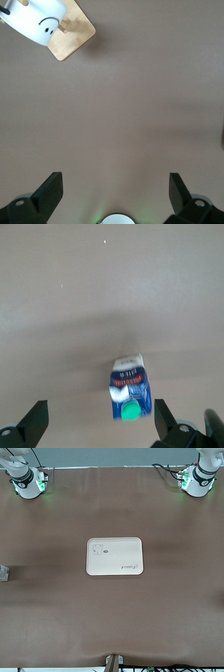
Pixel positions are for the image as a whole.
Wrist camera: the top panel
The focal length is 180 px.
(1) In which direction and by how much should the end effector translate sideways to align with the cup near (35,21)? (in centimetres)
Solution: 15.0 cm to the left
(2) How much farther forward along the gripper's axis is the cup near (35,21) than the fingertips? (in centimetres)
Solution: 16.8 cm
